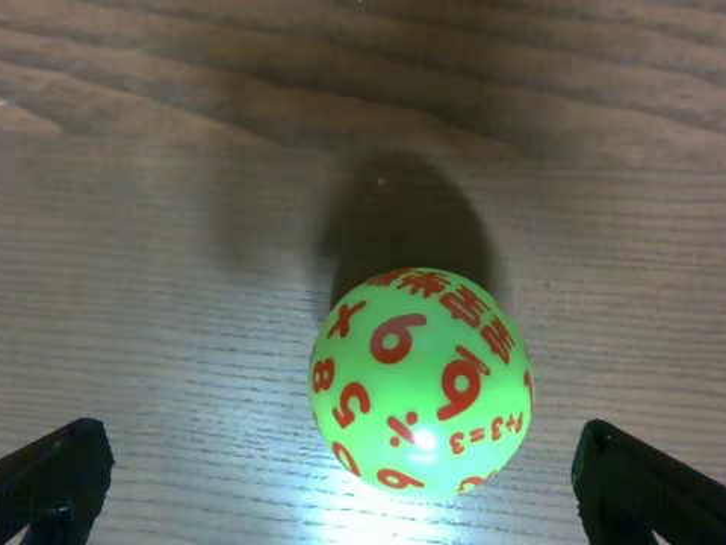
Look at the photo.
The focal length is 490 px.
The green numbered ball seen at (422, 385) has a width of 60 millimeters.
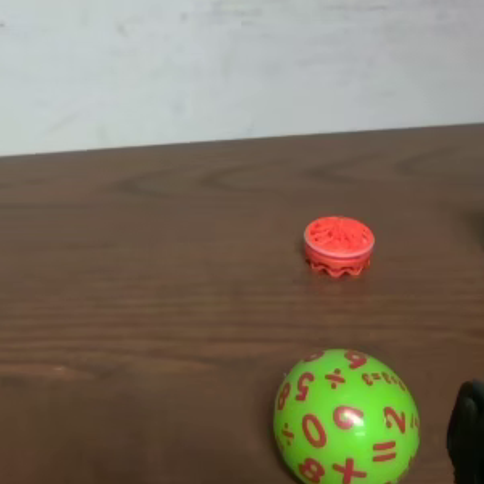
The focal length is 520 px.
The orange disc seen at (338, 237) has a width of 49 millimeters.
